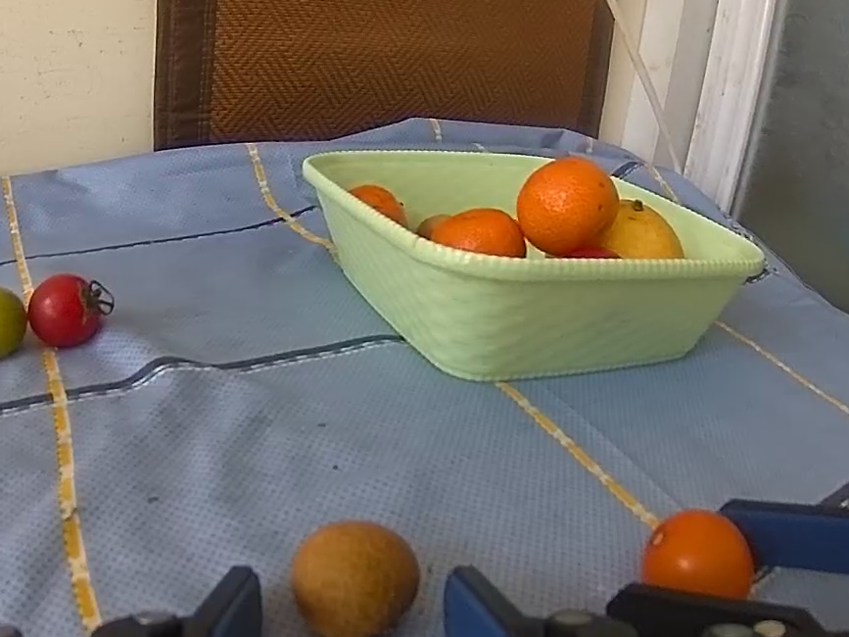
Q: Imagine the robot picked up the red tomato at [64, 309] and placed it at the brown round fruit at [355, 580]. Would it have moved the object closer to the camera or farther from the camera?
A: closer
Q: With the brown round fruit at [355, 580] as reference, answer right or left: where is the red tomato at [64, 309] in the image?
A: left
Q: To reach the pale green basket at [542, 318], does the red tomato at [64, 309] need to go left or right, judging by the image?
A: right
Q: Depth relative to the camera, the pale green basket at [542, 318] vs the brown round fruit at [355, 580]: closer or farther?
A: farther
